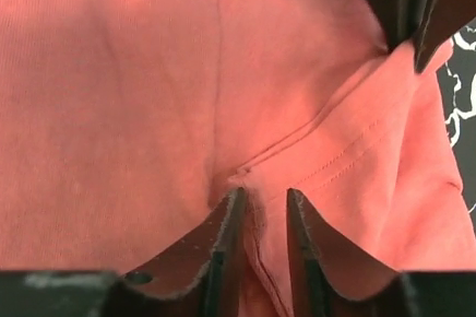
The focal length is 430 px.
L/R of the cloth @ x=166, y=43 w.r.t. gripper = left
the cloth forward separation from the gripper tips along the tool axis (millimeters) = 47
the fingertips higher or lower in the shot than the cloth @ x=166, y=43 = lower
